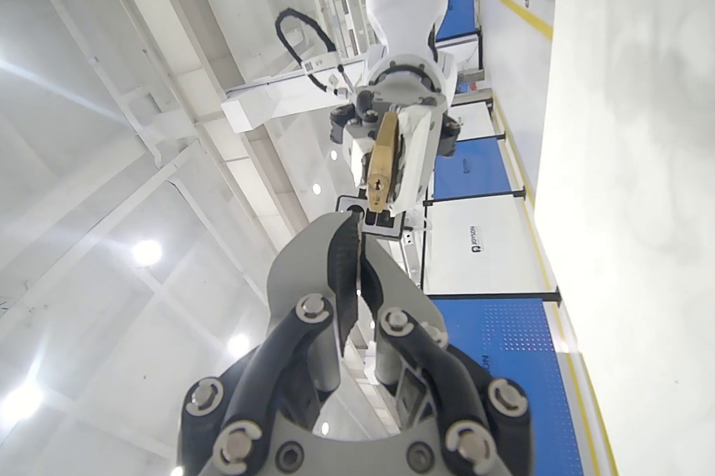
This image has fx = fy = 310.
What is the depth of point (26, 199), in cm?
191.9
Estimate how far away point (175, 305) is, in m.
2.791
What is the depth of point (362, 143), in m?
0.165
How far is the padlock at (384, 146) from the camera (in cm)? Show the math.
Real size: about 5.1 cm
Opposite edges: (374, 211), (390, 112)
Apparent size = sqrt((390 - 374)^2 + (211 - 112)^2) = 100 px
Depth = focal length * real size / apparent size = 310 * 5.1 / 100 = 15.8 cm
